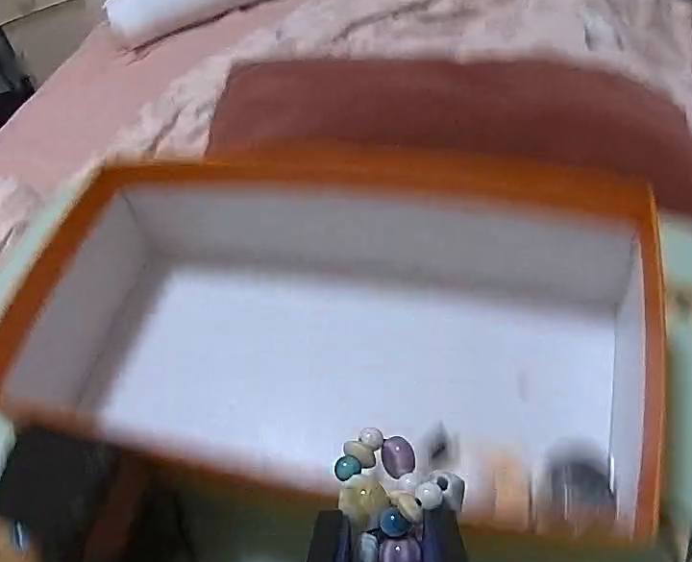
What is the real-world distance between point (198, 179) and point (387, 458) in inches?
6.25

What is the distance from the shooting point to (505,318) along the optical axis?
228 millimetres

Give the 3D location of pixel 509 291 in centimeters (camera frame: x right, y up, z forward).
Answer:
(6.6, -0.3, 23.4)

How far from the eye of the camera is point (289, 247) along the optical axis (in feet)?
0.841

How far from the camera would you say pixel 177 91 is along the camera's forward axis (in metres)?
0.765

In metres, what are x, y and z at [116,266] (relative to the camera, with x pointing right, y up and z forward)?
(-0.103, 0.009, 0.254)

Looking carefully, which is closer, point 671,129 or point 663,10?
point 671,129

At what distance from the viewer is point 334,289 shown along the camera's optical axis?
0.251m

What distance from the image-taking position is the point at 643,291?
0.182 meters

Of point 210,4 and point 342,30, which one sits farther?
point 210,4

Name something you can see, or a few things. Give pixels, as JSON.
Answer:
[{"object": "bead bracelet", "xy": [396, 505]}]

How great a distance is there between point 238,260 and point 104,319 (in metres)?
0.067

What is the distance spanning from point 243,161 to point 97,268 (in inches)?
3.12

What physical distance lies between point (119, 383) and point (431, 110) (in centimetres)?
22.5

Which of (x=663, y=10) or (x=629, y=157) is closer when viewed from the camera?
(x=629, y=157)

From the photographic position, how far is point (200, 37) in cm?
97.7

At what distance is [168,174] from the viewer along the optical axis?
24.2 centimetres

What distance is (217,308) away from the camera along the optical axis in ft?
0.834
